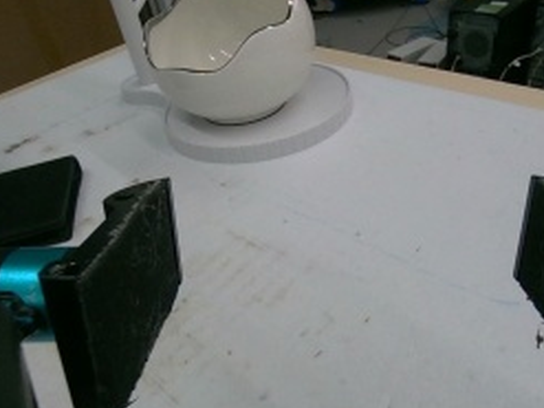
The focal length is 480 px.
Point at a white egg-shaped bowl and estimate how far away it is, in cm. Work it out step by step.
Pixel: (219, 76)
Edge pixels: (154, 74), (310, 22)
Size in the image = √((310 − 154)² + (74 − 22)²) = 164 px
Actual size ≈ 12.6 cm
Depth = focal length × actual size ÷ size in the image = 480 × 12.6 ÷ 164 = 36.9 cm
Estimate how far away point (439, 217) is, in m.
0.296
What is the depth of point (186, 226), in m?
0.323
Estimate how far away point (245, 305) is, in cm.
26.0
